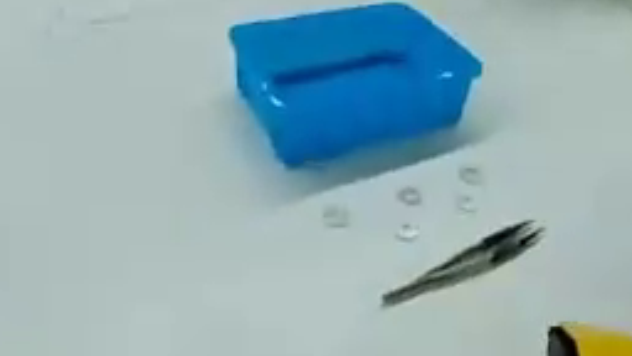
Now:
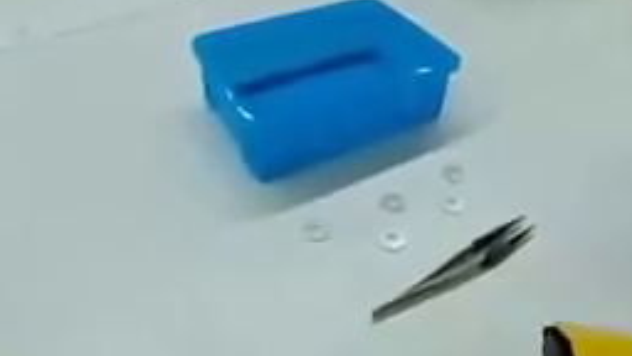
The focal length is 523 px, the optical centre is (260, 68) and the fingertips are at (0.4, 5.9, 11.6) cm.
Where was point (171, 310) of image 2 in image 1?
[190, 287]
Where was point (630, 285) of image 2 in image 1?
out of view
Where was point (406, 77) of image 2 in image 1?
[430, 80]
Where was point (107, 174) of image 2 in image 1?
[136, 155]
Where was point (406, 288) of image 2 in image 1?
[418, 276]
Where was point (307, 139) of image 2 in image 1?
[333, 131]
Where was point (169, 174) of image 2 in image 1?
[197, 157]
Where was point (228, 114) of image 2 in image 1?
[259, 102]
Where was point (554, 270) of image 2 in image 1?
[563, 270]
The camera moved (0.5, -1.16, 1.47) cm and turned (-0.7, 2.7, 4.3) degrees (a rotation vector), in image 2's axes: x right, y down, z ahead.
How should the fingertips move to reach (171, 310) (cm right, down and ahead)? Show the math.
Same point in image 1: (190, 287)
Lens distortion: too large to triangulate
Depth: about 26.3 cm
Right of the camera: about -4.9 cm
Down from the camera: about 13.3 cm
From the fingertips = (right, down, depth) - fingertips = (-4.9, 13.3, 26.3) - (0.4, 5.9, 11.6) = (-5.3, 7.4, 14.7) cm
Between the fingers? no
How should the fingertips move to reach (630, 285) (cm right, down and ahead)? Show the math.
Same point in image 1: out of view, so can't triangulate
Depth: about 24.3 cm
Right of the camera: about 22.9 cm
Down from the camera: about 13.4 cm
From the fingertips = (right, down, depth) - fingertips = (22.9, 13.4, 24.3) - (0.4, 5.9, 11.6) = (22.5, 7.5, 12.7) cm
Between the fingers? no
